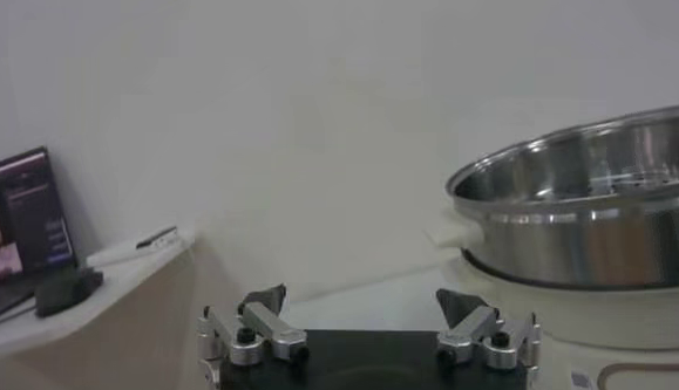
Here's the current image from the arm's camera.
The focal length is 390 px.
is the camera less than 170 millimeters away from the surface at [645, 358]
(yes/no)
No

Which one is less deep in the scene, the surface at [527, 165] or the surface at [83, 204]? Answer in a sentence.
Of the surface at [527, 165] and the surface at [83, 204], the camera is closer to the surface at [527, 165].

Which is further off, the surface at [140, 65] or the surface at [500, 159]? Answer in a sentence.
Of the surface at [140, 65] and the surface at [500, 159], the camera is farther from the surface at [140, 65].

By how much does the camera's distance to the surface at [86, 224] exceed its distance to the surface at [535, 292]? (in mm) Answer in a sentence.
Subtracting the depth of the surface at [535, 292] from that of the surface at [86, 224] gives 491 millimeters.

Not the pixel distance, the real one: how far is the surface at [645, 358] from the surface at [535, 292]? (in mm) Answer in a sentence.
In the real scene, the surface at [645, 358] and the surface at [535, 292] are separated by 90 millimeters, point to point.

